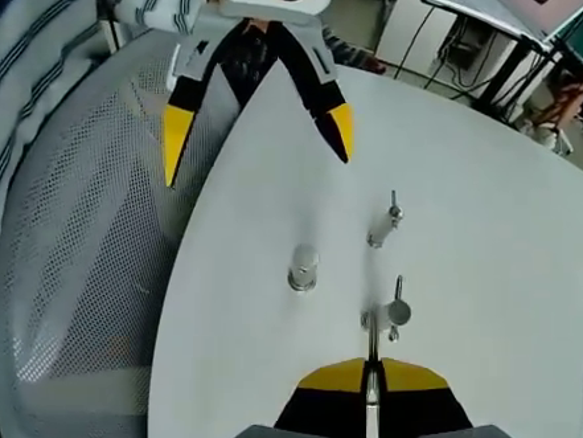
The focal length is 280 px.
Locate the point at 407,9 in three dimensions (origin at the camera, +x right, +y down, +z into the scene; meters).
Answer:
(0.635, -1.371, 1.318)

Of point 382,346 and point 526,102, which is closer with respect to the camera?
point 382,346

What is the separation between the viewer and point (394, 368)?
0.090 metres

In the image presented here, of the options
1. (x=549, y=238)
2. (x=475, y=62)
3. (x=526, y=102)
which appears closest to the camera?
(x=549, y=238)

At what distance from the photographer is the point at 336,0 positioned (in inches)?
88.48

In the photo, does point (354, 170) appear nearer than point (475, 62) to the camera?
Yes

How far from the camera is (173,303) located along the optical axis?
245 millimetres

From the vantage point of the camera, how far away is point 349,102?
1.232ft

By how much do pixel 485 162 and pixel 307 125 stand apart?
27.4 centimetres

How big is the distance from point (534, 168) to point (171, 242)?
577mm

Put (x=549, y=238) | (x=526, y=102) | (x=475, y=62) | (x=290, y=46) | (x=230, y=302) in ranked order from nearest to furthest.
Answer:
(x=290, y=46), (x=230, y=302), (x=549, y=238), (x=526, y=102), (x=475, y=62)

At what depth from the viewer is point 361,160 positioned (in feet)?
1.072

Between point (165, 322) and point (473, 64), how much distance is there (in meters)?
2.464

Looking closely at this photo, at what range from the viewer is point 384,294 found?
254 millimetres

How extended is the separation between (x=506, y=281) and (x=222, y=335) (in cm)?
32.7

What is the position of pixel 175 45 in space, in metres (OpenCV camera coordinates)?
(-0.140, -0.187, 0.247)

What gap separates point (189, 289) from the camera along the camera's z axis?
0.826ft

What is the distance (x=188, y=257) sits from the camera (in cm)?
26.5

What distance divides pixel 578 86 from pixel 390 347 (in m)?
2.085

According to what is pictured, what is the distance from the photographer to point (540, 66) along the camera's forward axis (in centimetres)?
92.7

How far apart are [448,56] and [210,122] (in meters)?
2.346

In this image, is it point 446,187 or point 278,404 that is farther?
point 446,187

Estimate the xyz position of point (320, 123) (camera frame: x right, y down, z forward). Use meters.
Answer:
(0.022, -0.080, 0.225)
